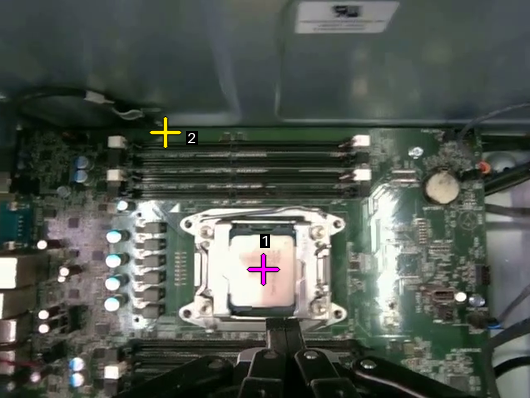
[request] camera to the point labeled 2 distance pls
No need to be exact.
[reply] About 21 cm.
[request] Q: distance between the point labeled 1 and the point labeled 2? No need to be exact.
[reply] About 11 cm.
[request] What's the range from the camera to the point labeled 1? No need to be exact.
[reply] About 20 cm.
